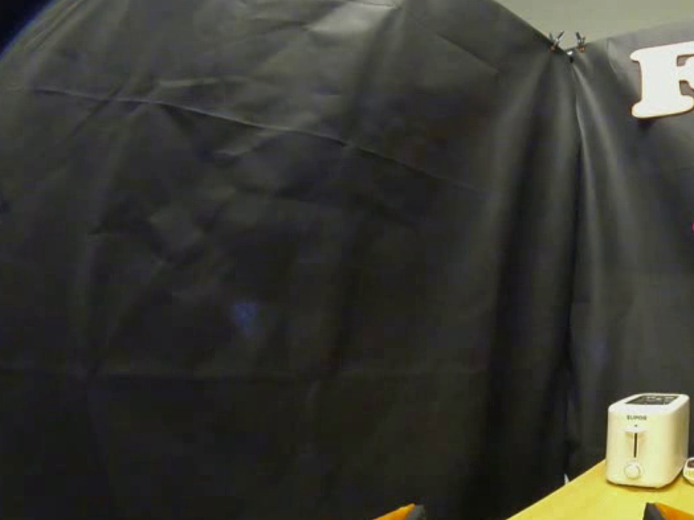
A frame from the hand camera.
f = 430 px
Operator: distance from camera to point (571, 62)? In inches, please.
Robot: 43.4
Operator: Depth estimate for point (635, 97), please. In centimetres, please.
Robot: 87.3
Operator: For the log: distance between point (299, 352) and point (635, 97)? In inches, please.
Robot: 42.0
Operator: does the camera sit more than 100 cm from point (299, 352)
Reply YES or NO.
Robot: NO.
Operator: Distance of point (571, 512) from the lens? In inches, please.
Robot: 17.2
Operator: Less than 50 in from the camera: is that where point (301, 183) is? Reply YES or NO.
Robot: YES.
